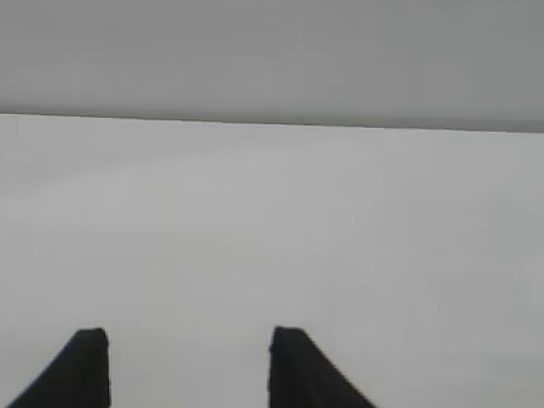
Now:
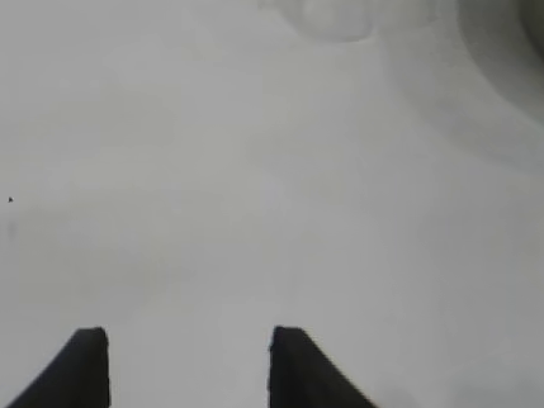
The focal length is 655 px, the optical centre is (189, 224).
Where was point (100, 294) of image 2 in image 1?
out of view
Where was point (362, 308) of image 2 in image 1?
out of view
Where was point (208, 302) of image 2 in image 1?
out of view
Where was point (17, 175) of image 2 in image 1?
out of view
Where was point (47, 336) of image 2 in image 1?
out of view
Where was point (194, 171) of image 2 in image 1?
out of view
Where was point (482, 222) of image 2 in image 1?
out of view
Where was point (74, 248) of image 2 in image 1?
out of view
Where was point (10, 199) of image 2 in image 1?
out of view
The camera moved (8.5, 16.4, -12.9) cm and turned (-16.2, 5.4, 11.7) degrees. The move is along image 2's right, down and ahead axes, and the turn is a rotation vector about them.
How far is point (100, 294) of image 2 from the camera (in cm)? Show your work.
Same point in image 1: out of view, so can't triangulate
Depth by eye ≈ 38.4 cm
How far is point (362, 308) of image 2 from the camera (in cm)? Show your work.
Same point in image 1: out of view, so can't triangulate
Depth by eye ≈ 37.8 cm
